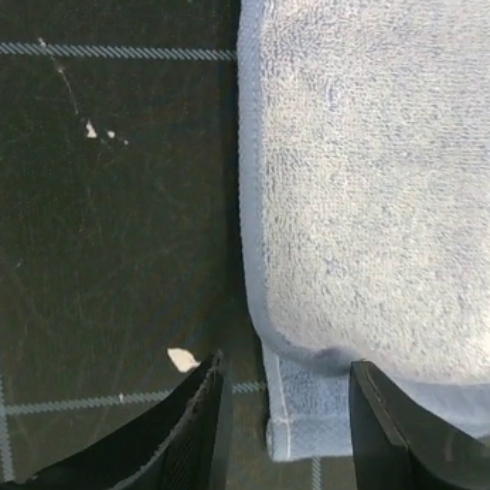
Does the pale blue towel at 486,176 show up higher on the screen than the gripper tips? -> yes
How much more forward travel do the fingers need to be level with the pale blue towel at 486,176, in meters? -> 0.081
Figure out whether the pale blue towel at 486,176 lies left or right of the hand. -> right
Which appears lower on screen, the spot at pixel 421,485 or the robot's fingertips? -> the spot at pixel 421,485
